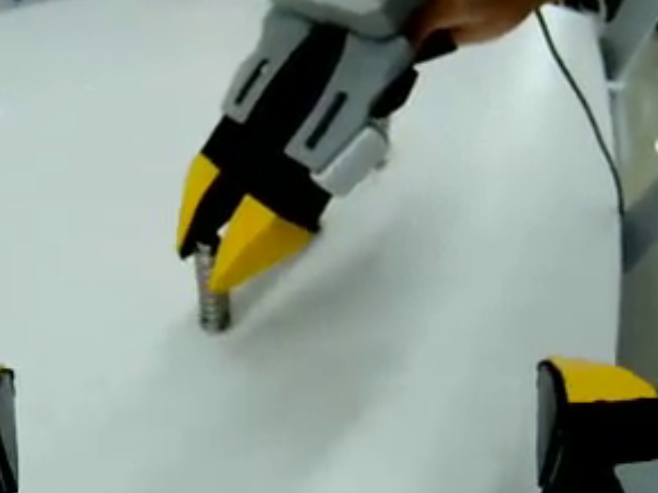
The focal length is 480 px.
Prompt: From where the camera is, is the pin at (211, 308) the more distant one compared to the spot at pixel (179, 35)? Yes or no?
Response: no

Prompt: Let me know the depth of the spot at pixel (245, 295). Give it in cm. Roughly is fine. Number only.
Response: 27

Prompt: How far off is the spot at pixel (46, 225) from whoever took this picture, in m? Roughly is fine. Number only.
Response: 0.29

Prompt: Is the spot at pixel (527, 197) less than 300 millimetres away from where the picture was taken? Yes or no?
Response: no

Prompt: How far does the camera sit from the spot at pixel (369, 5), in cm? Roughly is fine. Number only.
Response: 16

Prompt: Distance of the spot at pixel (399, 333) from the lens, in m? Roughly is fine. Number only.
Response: 0.26

